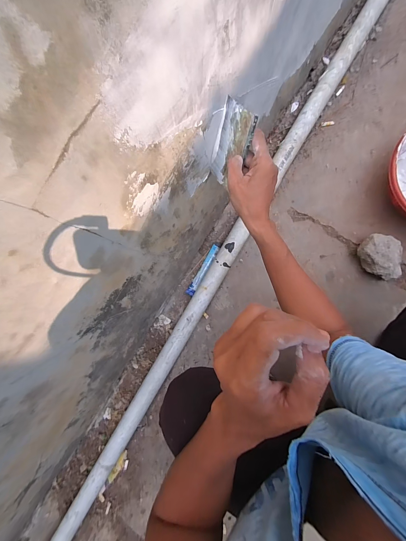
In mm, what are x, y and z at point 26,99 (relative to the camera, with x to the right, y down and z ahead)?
(-119, -115, 166)

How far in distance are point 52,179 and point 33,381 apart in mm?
297

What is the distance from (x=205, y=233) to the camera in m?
0.65

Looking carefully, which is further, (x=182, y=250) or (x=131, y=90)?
(x=182, y=250)

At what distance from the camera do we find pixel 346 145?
646mm

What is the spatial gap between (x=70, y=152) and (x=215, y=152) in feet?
0.87

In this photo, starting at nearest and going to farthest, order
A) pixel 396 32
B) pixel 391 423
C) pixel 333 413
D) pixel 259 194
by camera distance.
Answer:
pixel 391 423, pixel 333 413, pixel 259 194, pixel 396 32

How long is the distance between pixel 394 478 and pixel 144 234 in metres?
0.38

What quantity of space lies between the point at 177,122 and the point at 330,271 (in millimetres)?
513

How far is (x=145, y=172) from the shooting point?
30.8 centimetres

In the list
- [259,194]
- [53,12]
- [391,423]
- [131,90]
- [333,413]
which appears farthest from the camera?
[259,194]

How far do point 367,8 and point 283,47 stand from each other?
0.41m

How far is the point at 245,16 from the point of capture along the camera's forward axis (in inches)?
12.13

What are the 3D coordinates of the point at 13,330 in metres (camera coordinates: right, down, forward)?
(-0.205, 0.065, 0.266)

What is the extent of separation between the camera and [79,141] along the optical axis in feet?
0.70

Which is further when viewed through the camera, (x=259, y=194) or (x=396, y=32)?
(x=396, y=32)

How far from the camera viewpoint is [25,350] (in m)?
0.30

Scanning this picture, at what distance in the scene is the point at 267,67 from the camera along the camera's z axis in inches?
16.94

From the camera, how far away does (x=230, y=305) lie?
0.67 m

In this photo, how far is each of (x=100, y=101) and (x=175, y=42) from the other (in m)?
0.10

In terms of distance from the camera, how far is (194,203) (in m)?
0.48

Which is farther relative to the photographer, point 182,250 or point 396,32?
point 396,32

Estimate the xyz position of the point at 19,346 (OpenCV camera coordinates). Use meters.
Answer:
(-0.214, 0.088, 0.287)
